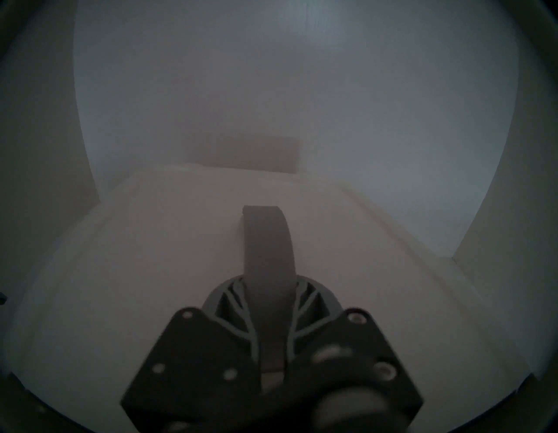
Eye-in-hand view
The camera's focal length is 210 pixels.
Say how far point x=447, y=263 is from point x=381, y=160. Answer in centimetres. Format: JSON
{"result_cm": 36.0}
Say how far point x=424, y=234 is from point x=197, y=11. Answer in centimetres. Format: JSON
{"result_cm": 66.9}
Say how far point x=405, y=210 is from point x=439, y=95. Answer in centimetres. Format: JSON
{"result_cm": 25.0}
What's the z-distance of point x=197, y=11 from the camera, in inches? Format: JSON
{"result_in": 11.4}
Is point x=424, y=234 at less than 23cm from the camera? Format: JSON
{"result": false}
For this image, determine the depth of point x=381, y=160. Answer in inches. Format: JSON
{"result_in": 16.2}
